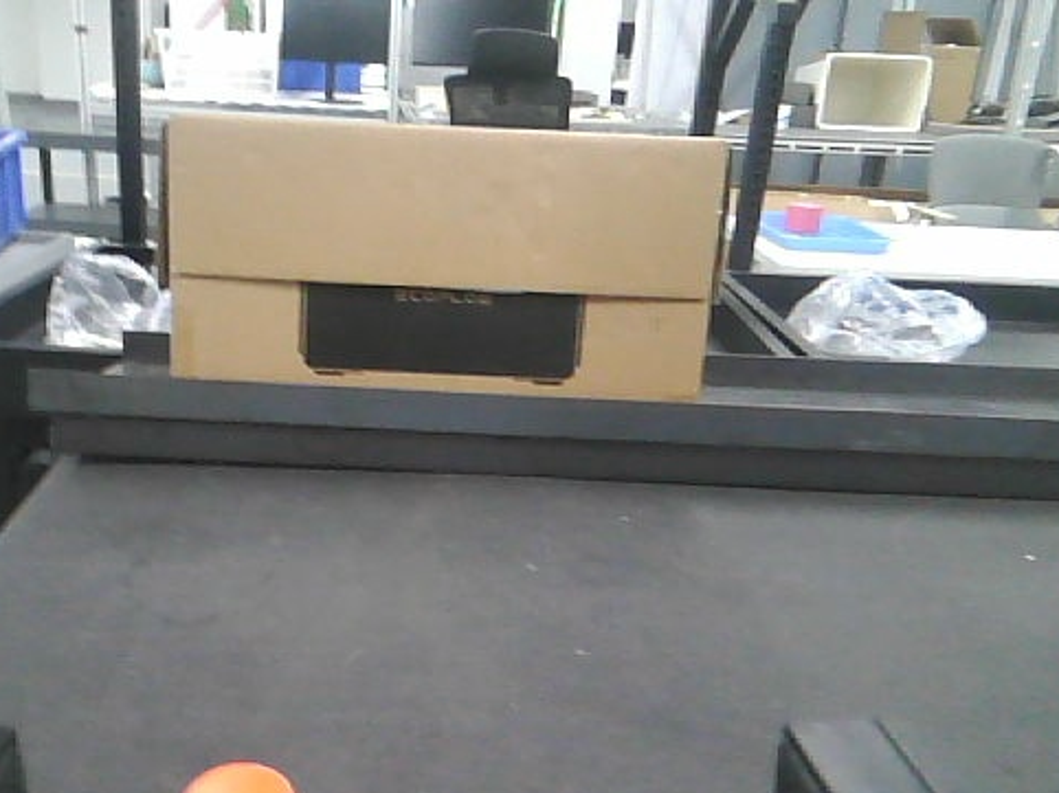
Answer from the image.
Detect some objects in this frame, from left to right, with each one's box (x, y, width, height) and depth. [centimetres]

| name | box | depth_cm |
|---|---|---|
| clear plastic bag | [46, 250, 125, 99] | 143.0 |
| brown cardboard box | [167, 112, 560, 288] | 90.8 |
| clear plastic bag | [787, 270, 199, 92] | 171.6 |

